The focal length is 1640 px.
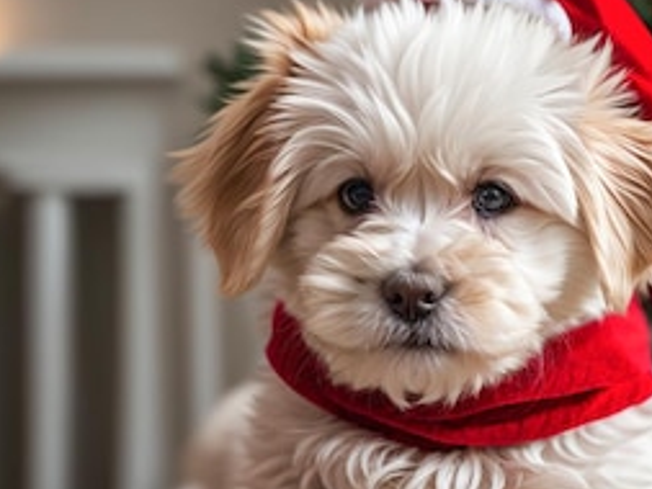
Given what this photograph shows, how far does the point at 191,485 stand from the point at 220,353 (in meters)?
0.99

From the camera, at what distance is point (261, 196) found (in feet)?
4.40

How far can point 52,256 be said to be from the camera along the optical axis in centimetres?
264

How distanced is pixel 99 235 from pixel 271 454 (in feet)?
4.78

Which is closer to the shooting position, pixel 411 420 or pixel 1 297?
pixel 411 420

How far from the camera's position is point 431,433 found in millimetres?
1348

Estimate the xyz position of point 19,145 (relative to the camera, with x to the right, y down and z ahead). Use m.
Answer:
(-0.51, -0.17, 2.72)

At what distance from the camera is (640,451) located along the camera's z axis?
4.64 feet

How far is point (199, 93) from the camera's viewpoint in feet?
9.28

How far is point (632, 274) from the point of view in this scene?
1.37m

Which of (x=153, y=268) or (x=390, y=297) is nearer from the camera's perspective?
(x=390, y=297)

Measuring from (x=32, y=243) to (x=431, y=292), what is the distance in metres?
1.53

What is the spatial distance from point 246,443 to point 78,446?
141cm

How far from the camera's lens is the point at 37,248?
264cm

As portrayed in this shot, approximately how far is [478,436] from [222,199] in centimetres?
30

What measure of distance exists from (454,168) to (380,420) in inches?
9.0

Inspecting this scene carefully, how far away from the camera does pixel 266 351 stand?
1457 mm

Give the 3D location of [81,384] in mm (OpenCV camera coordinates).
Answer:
(-431, 248, 2867)

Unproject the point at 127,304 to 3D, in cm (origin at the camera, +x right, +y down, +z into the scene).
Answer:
(-33, 10, 270)

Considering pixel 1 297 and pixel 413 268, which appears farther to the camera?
pixel 1 297

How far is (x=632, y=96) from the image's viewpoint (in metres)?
1.38
